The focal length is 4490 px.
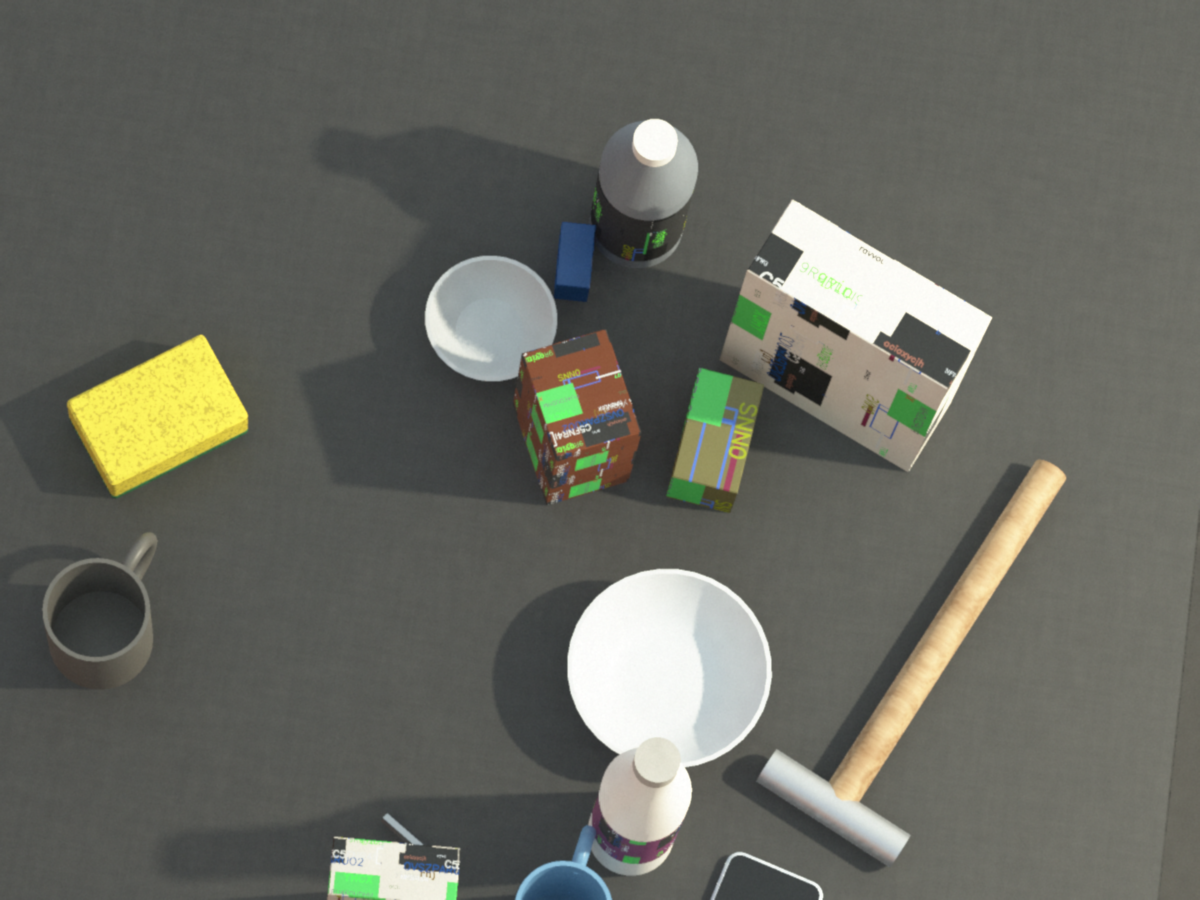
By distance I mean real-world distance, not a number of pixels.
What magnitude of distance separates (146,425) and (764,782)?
0.497 meters

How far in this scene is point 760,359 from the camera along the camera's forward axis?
316.7cm

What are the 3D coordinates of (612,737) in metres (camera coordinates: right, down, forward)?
(0.009, 0.199, 3.103)

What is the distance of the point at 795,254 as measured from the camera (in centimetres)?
303.2

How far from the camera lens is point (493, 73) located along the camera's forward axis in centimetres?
326.7

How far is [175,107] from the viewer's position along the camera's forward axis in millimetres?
3243

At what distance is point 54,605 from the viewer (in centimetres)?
308.9

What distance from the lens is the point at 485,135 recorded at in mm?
3253

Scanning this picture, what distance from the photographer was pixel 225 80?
10.667ft

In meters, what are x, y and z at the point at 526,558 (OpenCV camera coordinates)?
(-0.052, 0.076, 3.164)

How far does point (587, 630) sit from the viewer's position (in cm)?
311.9

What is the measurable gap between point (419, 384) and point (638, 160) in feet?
0.791

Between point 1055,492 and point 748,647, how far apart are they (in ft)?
0.824

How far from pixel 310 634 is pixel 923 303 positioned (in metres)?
0.491

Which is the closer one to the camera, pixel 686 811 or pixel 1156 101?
pixel 686 811
